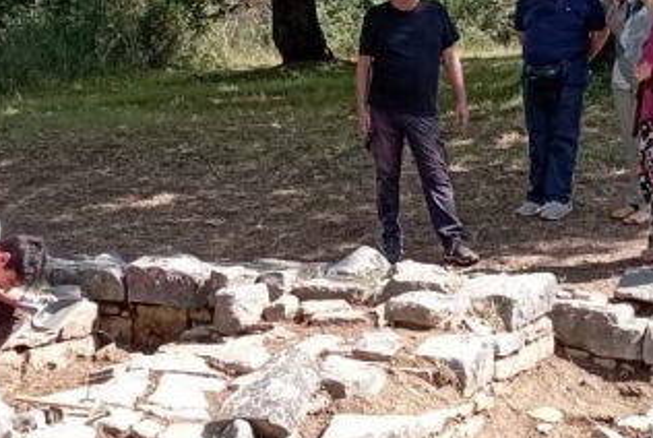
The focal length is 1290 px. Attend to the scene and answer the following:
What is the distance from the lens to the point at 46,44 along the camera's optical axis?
2098 centimetres

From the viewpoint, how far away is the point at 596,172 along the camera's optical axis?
389 inches

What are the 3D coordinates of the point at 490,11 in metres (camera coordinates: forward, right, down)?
(24.55, 3.14, -3.96)

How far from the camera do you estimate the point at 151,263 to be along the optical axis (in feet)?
23.3

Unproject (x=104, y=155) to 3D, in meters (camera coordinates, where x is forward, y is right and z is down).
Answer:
(12.25, -2.12, -0.60)

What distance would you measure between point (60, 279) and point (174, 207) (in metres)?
2.92

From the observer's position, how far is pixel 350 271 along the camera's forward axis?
270 inches

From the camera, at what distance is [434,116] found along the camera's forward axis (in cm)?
740

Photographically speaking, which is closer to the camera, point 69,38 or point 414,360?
point 414,360

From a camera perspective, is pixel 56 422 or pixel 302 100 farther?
pixel 302 100

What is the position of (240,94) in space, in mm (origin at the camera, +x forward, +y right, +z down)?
(16323, -1089, -1587)

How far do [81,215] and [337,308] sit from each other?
4.15m

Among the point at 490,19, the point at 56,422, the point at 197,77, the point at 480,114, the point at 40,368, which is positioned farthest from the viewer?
the point at 490,19

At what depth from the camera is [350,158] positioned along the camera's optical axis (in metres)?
11.3

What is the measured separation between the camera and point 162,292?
703cm

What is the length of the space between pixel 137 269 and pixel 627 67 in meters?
3.17

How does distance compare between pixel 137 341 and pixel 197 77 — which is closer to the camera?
pixel 137 341

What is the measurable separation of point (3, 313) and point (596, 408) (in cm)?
277

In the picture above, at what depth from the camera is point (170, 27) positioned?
71.5 ft

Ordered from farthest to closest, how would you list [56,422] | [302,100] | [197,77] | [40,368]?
[197,77] > [302,100] > [40,368] > [56,422]

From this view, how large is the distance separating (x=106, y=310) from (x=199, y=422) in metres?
2.19

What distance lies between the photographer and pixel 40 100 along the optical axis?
17.4 m

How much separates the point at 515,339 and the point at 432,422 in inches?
41.1
